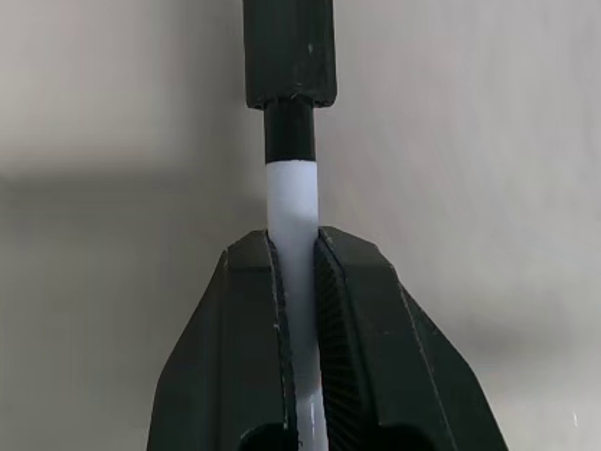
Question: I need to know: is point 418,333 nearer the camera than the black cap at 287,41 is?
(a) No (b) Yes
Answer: b

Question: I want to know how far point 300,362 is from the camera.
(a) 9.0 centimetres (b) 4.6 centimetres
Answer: a

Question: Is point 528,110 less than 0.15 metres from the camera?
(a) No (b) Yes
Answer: b

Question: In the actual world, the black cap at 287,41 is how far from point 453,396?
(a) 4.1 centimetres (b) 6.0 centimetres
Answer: b

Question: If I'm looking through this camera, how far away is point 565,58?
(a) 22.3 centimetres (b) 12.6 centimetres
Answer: b

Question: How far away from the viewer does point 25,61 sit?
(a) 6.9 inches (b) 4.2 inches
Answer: b

